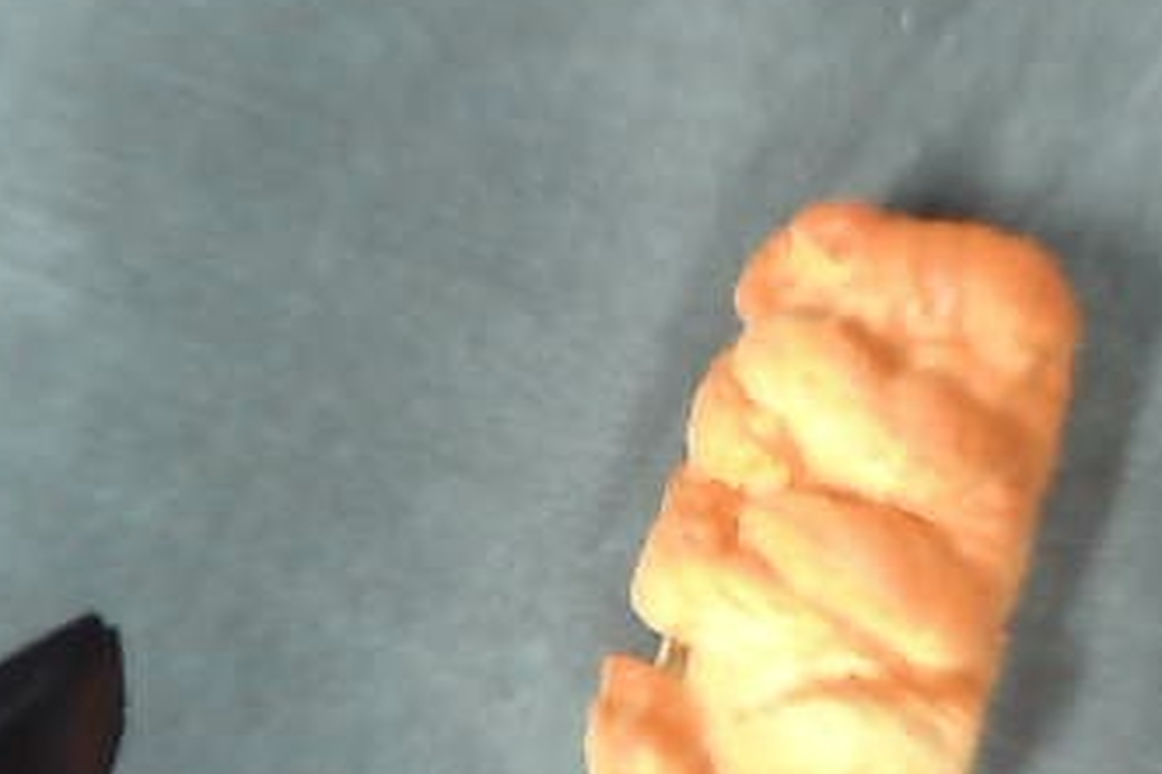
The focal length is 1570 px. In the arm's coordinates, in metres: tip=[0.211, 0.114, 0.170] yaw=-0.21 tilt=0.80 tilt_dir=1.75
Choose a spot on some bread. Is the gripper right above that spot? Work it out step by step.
Bread: at (855, 551)
Where the gripper would land: (950, 760)
Offset right in the image ≈ -0.010 m
Offset up in the image ≈ 0.029 m
Image right, in the arm's axes = (cos(yaw), sin(yaw)) = (cos(-0.21), sin(-0.21)) = (0.978, -0.208)
Image up, in the arm's axes = (-sin(yaw), cos(yaw)) = (0.208, 0.978)
Move = offset right × image right + offset up × image up = -0.010 × (0.978, -0.208) + 0.029 × (0.208, 0.978) = (-0.004, 0.030) m
Goal = tip + move = (0.211, 0.114) + (-0.004, 0.030) = (0.207, 0.144) m
Distance to move = √((-0.004)² + 0.030²) = 0.030 m
Lined up (within 0.02 m)? 0.030 ≥ 0.02, so no
